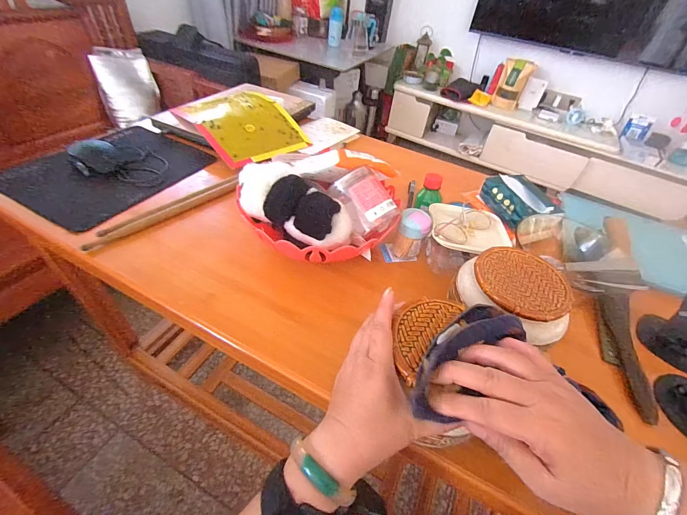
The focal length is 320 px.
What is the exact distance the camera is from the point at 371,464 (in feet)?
0.792

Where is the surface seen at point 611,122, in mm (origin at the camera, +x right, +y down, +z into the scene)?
(1519, -768, 1795)

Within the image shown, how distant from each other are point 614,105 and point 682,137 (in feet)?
1.209

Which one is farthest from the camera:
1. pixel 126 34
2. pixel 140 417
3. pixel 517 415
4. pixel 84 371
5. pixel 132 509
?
pixel 126 34

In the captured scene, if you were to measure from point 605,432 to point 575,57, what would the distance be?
2.416 m

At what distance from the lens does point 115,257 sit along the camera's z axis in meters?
0.453

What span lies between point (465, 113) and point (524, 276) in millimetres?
2059

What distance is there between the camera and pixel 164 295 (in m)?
0.420

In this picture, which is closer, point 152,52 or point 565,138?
point 152,52

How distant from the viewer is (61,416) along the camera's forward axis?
3.122 ft

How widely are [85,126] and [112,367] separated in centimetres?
105.0

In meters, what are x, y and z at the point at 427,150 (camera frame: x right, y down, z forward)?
(0.588, -0.754, 2.228)

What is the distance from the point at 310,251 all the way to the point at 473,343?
22.7cm

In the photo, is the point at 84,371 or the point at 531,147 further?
the point at 531,147

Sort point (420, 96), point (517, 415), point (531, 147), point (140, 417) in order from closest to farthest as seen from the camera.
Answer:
point (517, 415) < point (140, 417) < point (531, 147) < point (420, 96)

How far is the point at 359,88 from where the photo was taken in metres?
2.164

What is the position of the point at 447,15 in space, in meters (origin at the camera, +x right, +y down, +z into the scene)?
(0.683, -1.581, 2.070)

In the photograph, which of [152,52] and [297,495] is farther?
[152,52]

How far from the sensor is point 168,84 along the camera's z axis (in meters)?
1.446

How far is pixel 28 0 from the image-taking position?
3.505 ft

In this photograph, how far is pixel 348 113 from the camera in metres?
2.065

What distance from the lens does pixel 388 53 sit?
80.08 inches

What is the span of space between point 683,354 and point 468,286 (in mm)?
325
